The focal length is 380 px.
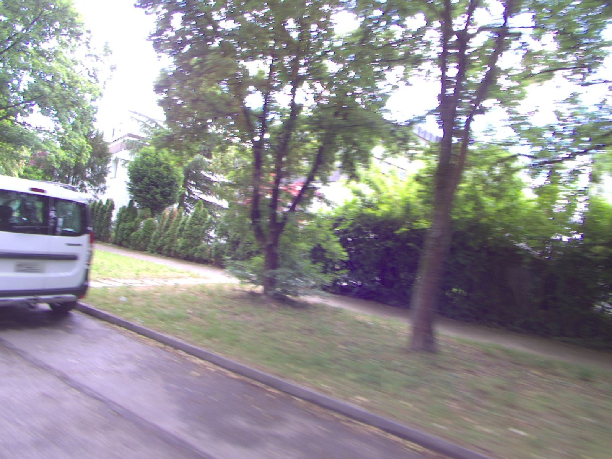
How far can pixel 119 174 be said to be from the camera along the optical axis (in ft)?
84.8

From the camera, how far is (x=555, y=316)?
28.7 feet

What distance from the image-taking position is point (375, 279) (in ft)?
36.0

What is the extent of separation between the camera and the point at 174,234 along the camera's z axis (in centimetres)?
1499

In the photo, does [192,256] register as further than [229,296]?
Yes

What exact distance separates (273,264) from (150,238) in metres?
10.2

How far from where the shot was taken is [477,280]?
370 inches

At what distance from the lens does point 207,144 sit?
9072 mm

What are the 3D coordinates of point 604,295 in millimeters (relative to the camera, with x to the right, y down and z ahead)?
(6461, 1370, 8130)

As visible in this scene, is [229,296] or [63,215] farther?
[229,296]

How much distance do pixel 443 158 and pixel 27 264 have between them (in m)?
5.52

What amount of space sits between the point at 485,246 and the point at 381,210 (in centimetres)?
303

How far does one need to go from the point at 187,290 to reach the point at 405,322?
4608 millimetres

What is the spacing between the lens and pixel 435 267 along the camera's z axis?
509cm

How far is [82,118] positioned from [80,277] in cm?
1608

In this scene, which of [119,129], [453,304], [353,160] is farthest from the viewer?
[119,129]

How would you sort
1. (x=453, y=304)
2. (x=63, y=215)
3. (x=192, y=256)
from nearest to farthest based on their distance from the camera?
1. (x=63, y=215)
2. (x=453, y=304)
3. (x=192, y=256)

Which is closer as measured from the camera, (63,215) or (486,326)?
(63,215)

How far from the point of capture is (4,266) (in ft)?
14.3

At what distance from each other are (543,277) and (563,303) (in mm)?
718

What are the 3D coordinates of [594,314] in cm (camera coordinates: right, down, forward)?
(668, 190, 867)

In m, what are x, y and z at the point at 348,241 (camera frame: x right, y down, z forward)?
(1.31, 0.37, 11.57)

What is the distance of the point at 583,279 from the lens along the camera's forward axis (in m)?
8.22
